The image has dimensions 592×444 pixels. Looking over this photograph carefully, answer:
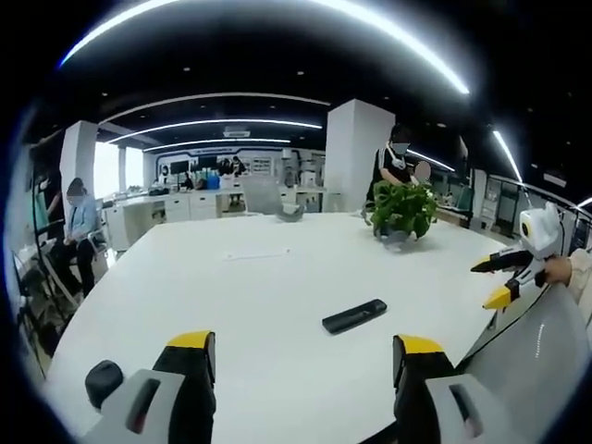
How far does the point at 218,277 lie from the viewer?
482 mm

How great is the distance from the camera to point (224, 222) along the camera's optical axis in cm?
100.2

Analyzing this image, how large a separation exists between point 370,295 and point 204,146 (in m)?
5.96

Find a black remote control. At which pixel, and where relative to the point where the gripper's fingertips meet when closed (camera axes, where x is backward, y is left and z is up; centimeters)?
(354, 316), offset (-22.5, -9.6, -10.0)

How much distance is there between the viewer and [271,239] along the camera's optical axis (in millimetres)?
781

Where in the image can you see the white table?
(250, 305)

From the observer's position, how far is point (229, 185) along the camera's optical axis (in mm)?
3065

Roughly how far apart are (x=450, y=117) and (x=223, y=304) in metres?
4.43

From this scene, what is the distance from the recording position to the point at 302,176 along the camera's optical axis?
373.5cm

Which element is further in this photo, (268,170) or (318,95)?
(268,170)

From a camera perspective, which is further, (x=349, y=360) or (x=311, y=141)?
(x=311, y=141)

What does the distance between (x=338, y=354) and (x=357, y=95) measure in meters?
3.92

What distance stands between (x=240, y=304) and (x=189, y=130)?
18.184 ft

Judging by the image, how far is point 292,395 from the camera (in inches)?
7.91

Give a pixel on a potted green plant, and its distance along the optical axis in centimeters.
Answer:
(404,210), 75.0 centimeters

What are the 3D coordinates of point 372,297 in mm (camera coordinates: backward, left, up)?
(-432, -157, -139)

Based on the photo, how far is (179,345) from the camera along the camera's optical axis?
7.2 centimetres

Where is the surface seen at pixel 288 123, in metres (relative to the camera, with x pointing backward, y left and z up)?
(-4.142, 0.443, 2.813)

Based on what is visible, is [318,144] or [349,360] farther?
[318,144]

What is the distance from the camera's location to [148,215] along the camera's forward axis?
2.30 metres
